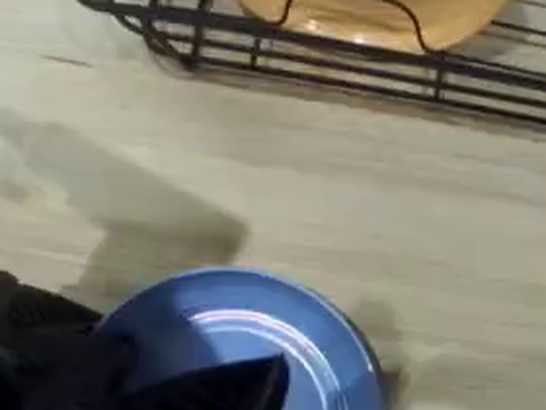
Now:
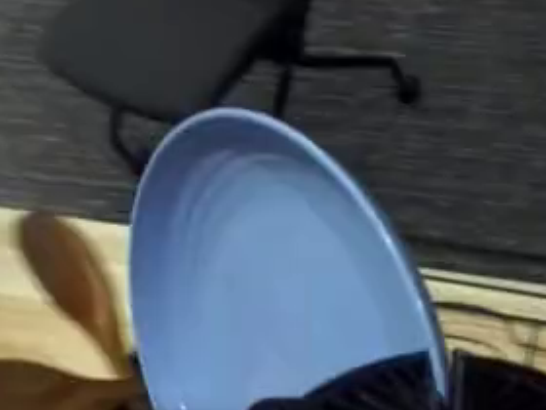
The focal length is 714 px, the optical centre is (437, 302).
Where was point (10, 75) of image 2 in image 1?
out of view
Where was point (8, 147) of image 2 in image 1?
out of view
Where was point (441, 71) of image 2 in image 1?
out of view
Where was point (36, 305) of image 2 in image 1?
out of view
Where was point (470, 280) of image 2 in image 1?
out of view
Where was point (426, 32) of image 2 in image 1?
out of view
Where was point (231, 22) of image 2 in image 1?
out of view
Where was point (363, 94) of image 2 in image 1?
out of view
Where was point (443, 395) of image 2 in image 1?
on the gripper
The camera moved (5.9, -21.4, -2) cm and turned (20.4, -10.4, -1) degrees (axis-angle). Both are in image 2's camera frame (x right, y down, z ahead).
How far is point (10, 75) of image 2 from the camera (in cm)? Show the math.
Match in image 1: out of view, so can't triangulate
Depth ≈ 205.7 cm
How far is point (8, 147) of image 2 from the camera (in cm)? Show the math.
Match in image 1: out of view, so can't triangulate
Depth ≈ 192.9 cm
